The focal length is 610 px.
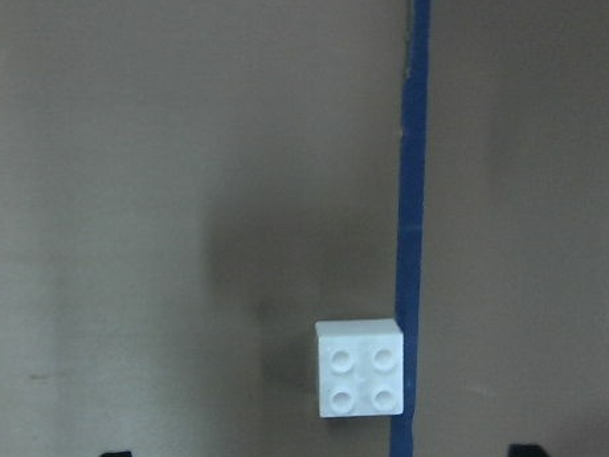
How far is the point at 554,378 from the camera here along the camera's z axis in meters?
0.257

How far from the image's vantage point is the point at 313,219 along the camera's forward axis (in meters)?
0.242

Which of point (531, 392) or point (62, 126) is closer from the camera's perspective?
point (62, 126)

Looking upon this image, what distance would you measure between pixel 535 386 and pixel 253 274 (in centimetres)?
12.5

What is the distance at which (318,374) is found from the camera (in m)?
0.235

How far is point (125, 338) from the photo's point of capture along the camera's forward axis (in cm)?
24.4

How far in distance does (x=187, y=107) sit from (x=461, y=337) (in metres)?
0.142

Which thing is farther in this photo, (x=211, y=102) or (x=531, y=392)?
(x=531, y=392)

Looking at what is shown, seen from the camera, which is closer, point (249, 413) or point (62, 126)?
point (62, 126)

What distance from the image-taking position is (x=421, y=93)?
238 millimetres

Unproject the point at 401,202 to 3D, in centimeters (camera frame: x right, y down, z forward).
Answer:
(3.8, -1.0, 24.3)

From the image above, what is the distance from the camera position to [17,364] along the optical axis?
242 millimetres

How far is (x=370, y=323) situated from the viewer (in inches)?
9.55

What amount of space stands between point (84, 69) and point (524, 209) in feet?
0.584

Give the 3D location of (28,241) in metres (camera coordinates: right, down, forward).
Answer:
(-0.109, 0.005, 0.236)

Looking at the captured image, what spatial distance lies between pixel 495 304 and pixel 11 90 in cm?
20.6

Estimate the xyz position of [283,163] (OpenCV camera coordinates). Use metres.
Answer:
(-0.008, -0.025, 0.238)

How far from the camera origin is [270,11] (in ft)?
0.755

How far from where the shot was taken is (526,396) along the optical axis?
10.14 inches

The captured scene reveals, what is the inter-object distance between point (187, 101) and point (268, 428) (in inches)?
5.36

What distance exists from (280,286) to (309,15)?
4.11 inches
